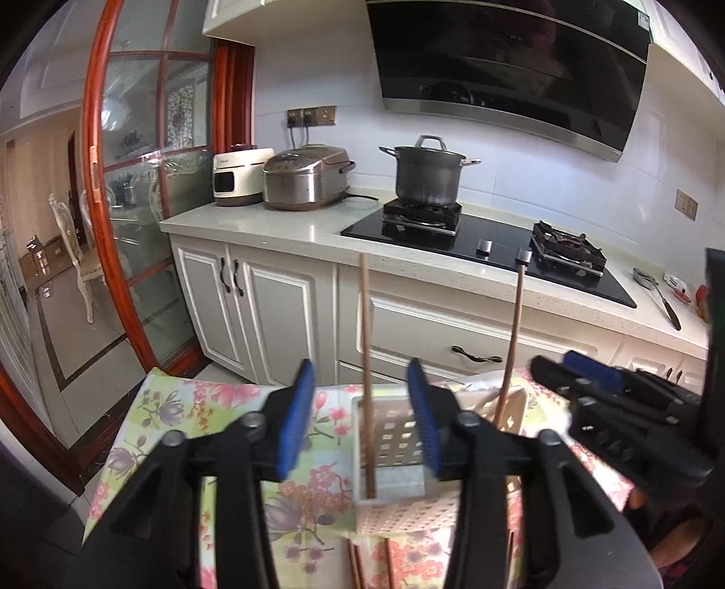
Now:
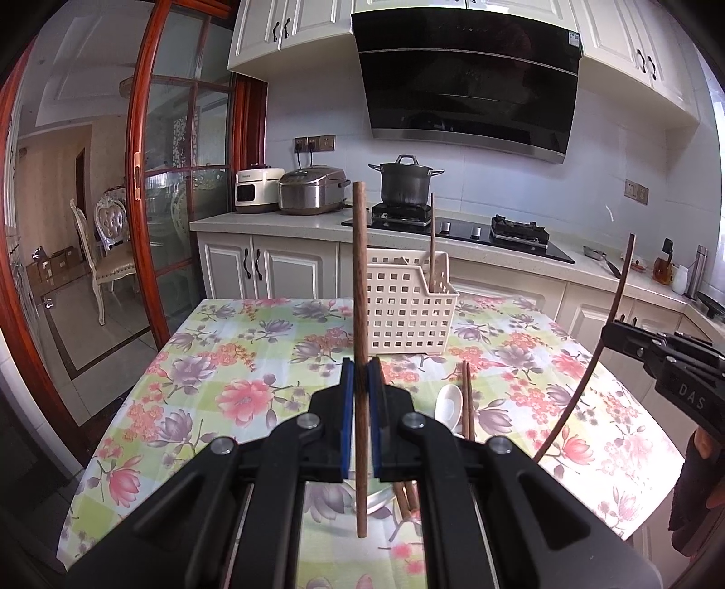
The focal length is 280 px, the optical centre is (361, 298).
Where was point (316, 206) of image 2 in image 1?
[310, 201]
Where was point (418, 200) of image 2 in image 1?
[446, 199]
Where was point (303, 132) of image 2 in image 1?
[298, 104]
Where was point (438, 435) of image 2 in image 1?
on the gripper
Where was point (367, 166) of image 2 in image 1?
[377, 149]
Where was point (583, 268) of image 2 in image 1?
[645, 316]
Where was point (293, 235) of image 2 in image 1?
[276, 249]
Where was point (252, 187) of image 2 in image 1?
[231, 175]
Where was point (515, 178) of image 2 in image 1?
[560, 173]
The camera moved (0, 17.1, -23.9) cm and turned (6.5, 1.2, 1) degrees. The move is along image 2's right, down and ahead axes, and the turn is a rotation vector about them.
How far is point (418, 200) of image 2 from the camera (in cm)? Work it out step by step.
Match in image 1: (446, 199)
Lens distortion: too large to triangulate
Depth by eye: about 98.5 cm
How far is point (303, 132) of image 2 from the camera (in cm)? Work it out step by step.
Match in image 1: (298, 104)
Lens distortion: too large to triangulate
Depth by eye: about 135.5 cm
